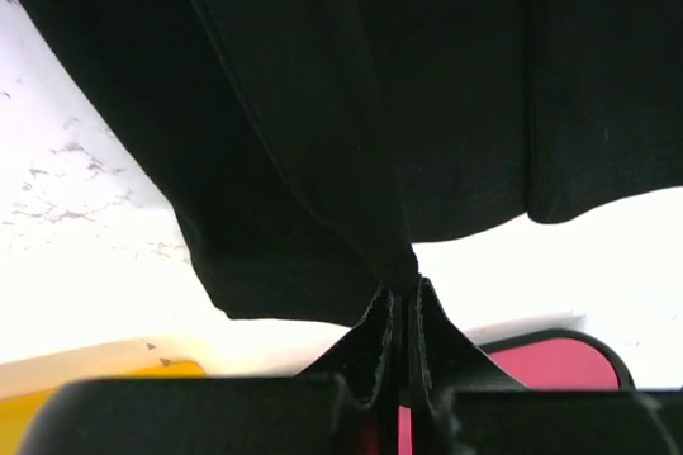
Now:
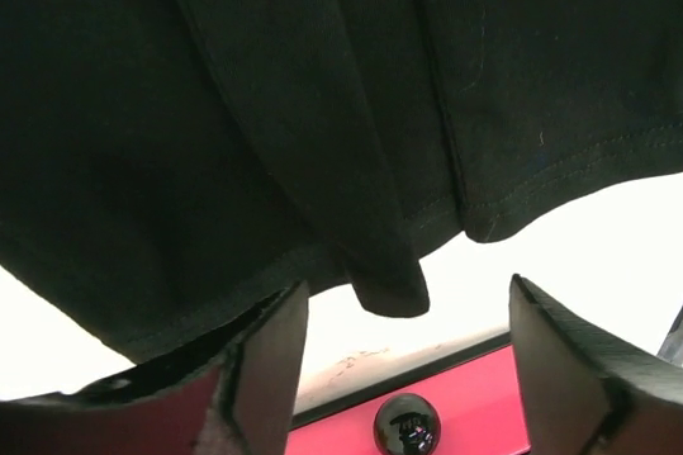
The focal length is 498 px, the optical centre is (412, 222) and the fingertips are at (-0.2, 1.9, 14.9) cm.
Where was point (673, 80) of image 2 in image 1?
out of view
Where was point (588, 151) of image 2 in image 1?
[644, 153]
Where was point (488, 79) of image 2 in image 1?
[571, 74]
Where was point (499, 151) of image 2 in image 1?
[570, 140]
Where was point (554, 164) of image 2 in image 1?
[614, 160]
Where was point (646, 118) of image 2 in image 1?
out of view
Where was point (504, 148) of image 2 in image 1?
[574, 138]
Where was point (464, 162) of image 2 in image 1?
[539, 145]
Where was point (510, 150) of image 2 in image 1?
[578, 140]
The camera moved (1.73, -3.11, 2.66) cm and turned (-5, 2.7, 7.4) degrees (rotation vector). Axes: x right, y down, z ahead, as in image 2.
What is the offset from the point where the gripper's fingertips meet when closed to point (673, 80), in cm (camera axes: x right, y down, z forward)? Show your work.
In image 1: out of view, so can't triangulate
Estimated depth ≈ 15.9 cm
Right of the camera = (x − centre x) × depth / focal length = (673 − 412) × 15.9 / 498 = 8.3 cm
Down from the camera = (y − centre y) × depth / focal length = (80 − 222) × 15.9 / 498 = -4.5 cm
Offset = (right, down, depth) − fingertips = (8.3, -4.5, 15.9) − (-0.2, 1.9, 14.9) = (8.5, -6.4, 1.0) cm
Between the fingers? no
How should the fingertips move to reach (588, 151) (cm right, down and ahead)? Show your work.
In image 1: (644, 153)
Lens distortion: small
With the camera's turn undone = (644, 153) rotated by (5, -2.7, -7.4) degrees = (607, 82)
Parallax in y = 82 − 151 = -69 px
Pixels from centre = 82 − 222 = -140 px
Depth = (focal length × move down − pixels from centre × move ahead) / parallax = (498 × (-3.11) − (-140) × 2.66) / (-69) = (-1548.78 − (-372.4)) / (-69) = -1176.38 / (-69) = 17.0 cm
Right of the camera = (x − centre x) × depth / focal length = (588 − 412) × 17.0 / 498 = 6.0 cm
Down from the camera = (y − centre y) × depth / focal length = (151 − 222) × 17.0 / 498 = -2.4 cm
Offset = (right, down, depth) − fingertips = (6.0, -2.4, 17.0) − (-0.2, 1.9, 14.9) = (6.2, -4.3, 2.1) cm
Between the fingers? no
